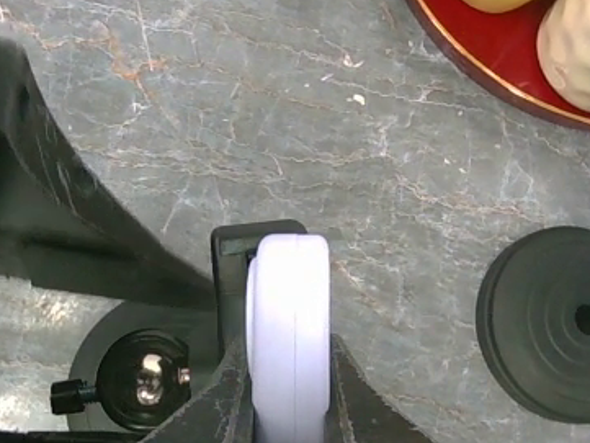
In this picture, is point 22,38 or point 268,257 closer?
point 268,257

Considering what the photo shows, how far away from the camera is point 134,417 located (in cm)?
16.6

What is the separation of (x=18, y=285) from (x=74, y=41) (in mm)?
143

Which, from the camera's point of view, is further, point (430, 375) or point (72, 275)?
point (430, 375)

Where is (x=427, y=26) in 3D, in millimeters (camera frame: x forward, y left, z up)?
(391, -80, 117)

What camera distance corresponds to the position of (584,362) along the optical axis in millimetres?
342

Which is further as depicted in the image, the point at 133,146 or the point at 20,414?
the point at 133,146

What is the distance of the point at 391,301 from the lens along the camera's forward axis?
357 mm

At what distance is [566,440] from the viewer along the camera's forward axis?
34.8 cm

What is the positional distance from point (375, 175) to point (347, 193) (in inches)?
0.80

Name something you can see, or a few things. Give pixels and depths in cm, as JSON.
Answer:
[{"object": "lilac phone", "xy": [290, 290], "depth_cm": 11.4}]

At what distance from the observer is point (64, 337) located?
1.090 feet

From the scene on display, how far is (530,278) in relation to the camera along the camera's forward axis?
0.35m

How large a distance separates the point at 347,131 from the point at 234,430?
30.6 centimetres

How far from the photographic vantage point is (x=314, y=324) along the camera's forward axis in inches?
4.44

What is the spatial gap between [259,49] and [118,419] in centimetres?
27.0

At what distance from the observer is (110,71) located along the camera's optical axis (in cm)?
37.2

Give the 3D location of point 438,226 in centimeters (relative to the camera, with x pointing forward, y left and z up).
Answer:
(37.2, -8.4, -0.3)
